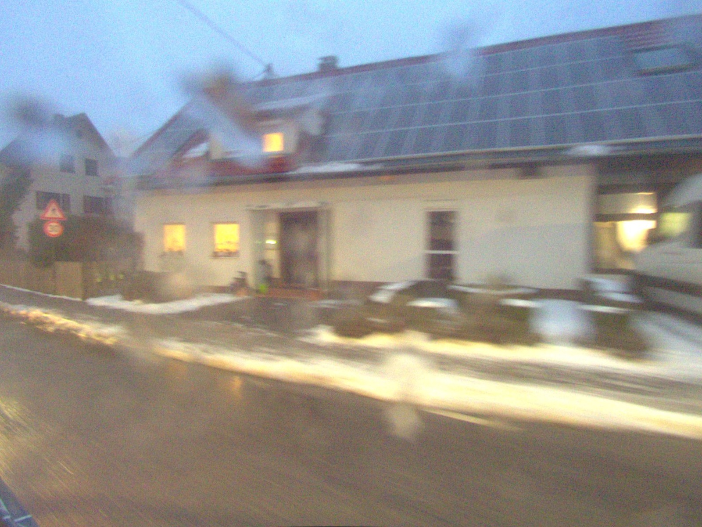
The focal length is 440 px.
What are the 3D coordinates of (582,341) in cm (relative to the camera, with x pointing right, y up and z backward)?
(308, -101, -595)

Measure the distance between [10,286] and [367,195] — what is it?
18.6m

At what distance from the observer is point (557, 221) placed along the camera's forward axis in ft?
36.8

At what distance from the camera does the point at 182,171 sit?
14646 mm

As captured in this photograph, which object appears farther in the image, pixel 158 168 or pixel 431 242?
pixel 158 168

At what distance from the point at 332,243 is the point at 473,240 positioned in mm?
4056

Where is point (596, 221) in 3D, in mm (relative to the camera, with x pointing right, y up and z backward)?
(5976, 1000, -10879)

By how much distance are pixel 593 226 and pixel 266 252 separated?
30.3 ft

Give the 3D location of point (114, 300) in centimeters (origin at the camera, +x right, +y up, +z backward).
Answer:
(-742, -113, -1347)

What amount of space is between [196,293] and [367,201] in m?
6.64

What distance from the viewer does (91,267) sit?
14.4 m

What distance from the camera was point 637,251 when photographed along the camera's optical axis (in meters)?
9.51

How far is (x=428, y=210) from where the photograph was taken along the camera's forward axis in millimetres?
12449

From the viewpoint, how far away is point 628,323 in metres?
5.70

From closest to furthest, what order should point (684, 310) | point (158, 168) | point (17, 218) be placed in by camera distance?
point (684, 310) → point (158, 168) → point (17, 218)

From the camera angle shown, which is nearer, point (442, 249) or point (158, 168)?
point (442, 249)

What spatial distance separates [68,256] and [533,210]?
52.3 ft

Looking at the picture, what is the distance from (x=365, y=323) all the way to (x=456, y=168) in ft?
20.8

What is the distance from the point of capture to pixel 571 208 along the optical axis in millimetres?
11081

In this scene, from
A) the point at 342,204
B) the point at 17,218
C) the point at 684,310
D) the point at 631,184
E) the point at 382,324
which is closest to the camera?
the point at 382,324

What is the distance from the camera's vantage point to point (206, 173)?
14232 millimetres

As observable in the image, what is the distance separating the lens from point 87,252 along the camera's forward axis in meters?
16.0
